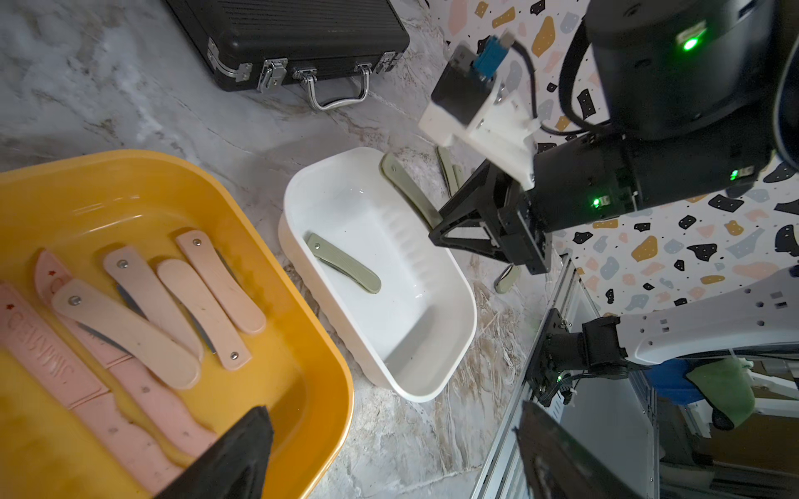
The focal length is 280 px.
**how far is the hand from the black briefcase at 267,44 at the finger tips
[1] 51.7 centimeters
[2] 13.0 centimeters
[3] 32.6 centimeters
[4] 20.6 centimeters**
[3]

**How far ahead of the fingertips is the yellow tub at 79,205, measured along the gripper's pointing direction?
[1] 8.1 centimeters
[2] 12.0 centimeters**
[2]

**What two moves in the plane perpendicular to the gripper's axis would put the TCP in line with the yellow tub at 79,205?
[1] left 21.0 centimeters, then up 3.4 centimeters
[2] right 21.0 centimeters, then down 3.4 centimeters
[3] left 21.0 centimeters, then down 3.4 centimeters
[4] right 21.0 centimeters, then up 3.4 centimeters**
[1]

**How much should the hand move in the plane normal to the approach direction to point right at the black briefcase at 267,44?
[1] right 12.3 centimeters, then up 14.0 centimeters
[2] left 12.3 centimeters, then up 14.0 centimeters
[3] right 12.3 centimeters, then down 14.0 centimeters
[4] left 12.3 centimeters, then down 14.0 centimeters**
[2]

